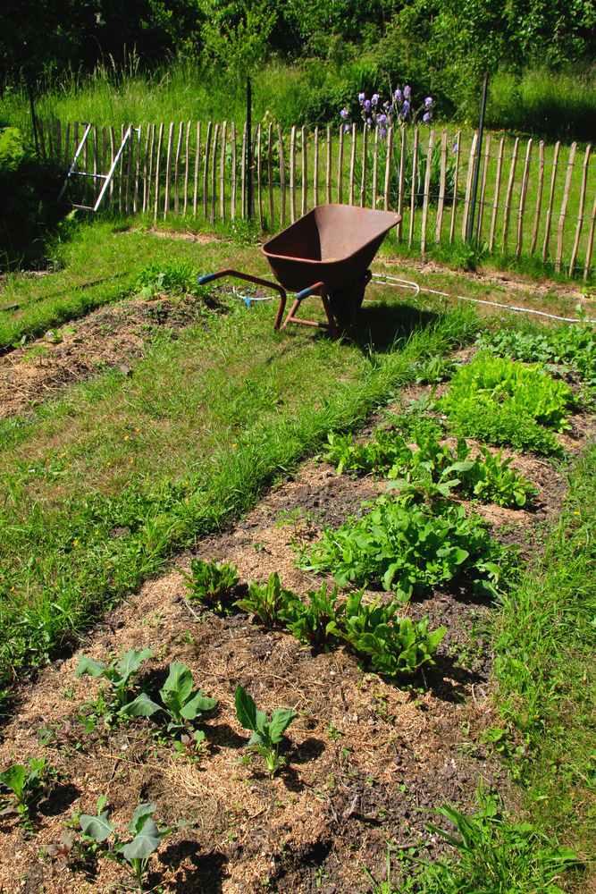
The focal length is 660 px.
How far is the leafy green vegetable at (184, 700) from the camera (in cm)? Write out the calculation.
Edge pixels: (170, 663), (203, 711)
Real size: about 20.5 cm
Size in the image = sqrt((203 - 170)^2 + (711 - 663)^2) = 58 px
Depth = focal length * real size / size in the image = 660 * 20.5 / 58 = 233.3 cm
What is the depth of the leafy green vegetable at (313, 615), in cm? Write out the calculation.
Edge pixels: (278, 610), (343, 610)
Real size: about 25.9 cm
Size in the image = 343 - 278 = 65 px
Depth = focal length * real size / size in the image = 660 * 25.9 / 65 = 263.0 cm
